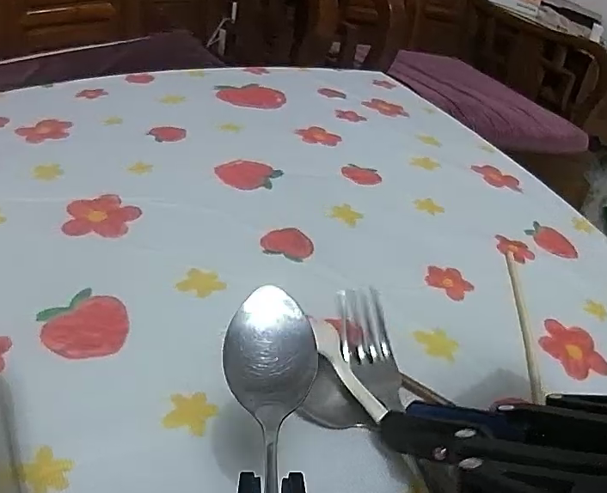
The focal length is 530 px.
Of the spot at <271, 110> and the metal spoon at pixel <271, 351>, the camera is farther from the spot at <271, 110>.
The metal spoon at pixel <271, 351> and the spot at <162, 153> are 12.5 inches apart.
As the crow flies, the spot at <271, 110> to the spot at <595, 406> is 17.4 inches.
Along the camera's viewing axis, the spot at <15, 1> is 38.3 inches out.
